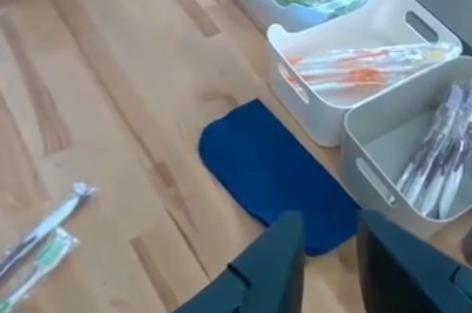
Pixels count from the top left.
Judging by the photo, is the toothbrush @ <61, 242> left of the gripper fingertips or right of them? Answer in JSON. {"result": "left"}
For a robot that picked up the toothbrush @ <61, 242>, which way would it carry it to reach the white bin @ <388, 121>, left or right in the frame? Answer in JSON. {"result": "right"}
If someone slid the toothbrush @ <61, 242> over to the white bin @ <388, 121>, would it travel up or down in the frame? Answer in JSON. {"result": "up"}
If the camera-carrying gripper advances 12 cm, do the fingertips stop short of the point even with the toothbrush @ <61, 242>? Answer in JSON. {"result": true}
